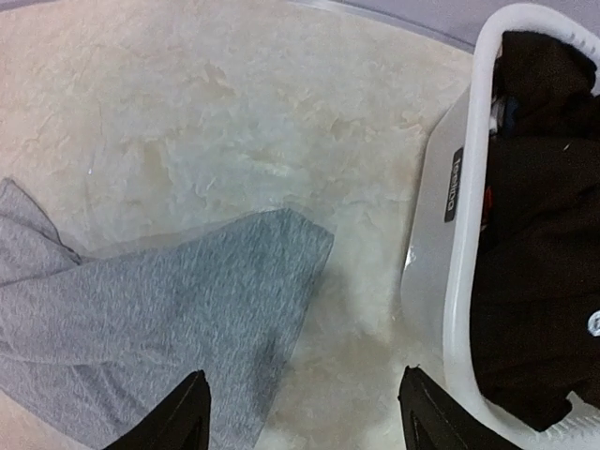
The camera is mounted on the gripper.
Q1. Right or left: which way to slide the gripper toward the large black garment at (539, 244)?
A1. right

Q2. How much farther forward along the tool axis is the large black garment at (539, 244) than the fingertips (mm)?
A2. about 46 mm

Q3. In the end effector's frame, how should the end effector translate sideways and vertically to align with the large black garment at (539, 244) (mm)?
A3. right 113 mm, up 26 mm

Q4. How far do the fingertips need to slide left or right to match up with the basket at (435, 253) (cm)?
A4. right 8.1 cm

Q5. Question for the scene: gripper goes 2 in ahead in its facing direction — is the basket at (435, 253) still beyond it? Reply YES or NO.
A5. YES

